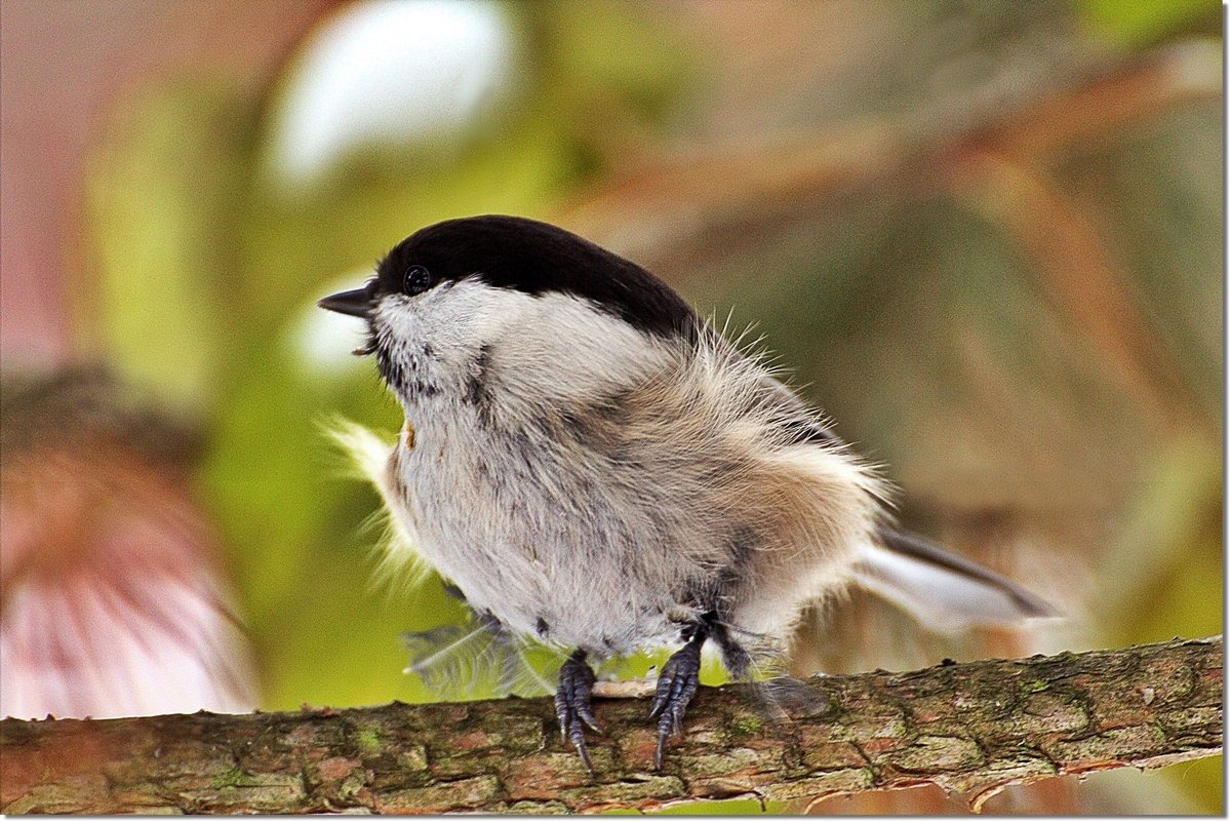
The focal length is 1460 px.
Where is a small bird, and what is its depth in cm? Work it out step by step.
Pixel: (624, 467)
Edge pixels: (333, 295), (1047, 614)
Apparent size = √((1047 − 333)² + (614 − 295)²) = 782 px
Real size ≈ 10.5 cm
Distance = focal length × real size ÷ apparent size = 1460 × 10.5 ÷ 782 = 19.6 cm
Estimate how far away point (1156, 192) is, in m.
0.245
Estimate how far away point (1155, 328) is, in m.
0.244
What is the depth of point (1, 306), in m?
0.252
